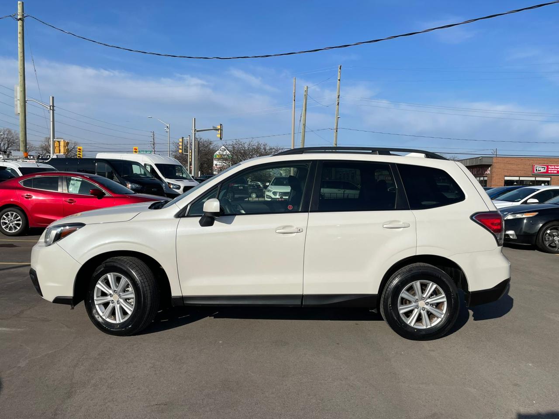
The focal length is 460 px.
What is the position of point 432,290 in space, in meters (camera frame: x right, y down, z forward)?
(1.53, 0.80, 4.63)

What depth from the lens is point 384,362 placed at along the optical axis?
420 cm

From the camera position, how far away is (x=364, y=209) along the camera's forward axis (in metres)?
4.64

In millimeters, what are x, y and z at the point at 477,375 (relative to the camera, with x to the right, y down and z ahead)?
(1696, 1420, 3961)

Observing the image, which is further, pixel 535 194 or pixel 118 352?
pixel 535 194

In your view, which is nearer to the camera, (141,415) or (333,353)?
(141,415)

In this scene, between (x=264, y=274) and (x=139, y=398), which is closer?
(x=139, y=398)

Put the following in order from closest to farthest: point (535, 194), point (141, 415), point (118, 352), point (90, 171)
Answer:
point (141, 415)
point (118, 352)
point (535, 194)
point (90, 171)

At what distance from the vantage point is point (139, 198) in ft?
34.0

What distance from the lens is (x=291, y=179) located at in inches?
189

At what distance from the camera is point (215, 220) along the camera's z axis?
4578mm

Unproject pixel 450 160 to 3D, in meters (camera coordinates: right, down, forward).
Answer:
(1.80, -0.52, 4.89)

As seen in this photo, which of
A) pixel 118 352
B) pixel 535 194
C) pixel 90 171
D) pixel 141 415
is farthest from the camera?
pixel 90 171

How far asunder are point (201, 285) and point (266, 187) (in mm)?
1206

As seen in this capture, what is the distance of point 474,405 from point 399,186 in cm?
215

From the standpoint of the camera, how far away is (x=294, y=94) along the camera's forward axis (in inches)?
1532

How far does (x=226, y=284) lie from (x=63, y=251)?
5.50ft

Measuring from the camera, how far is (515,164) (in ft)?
164

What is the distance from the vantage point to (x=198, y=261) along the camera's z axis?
179 inches

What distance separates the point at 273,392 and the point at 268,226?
1559 mm

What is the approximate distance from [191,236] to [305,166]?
4.46 ft

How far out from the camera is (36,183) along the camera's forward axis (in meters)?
11.1

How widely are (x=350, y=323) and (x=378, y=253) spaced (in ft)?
3.61
